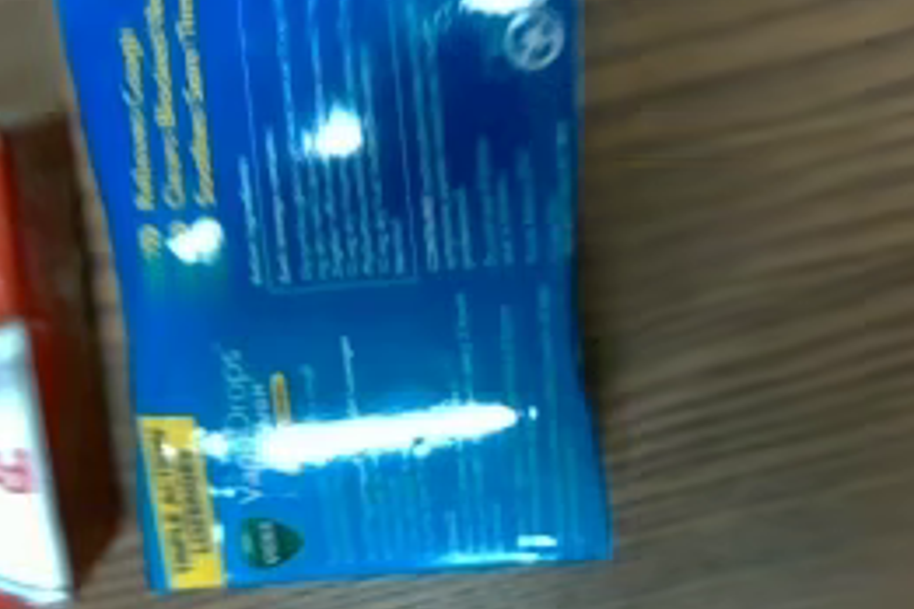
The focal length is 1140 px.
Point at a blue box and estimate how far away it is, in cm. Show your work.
Location: (327, 71)
Opposite edges: (122, 274), (571, 229)
Apparent size = √((571 - 122)² + (274 - 229)²) = 451 px
True size ≈ 7.2 cm
Depth = focal length × true size / apparent size = 1140 × 7.2 / 451 = 18.2 cm
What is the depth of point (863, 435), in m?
0.216
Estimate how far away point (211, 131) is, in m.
0.178
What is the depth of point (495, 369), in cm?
18.4
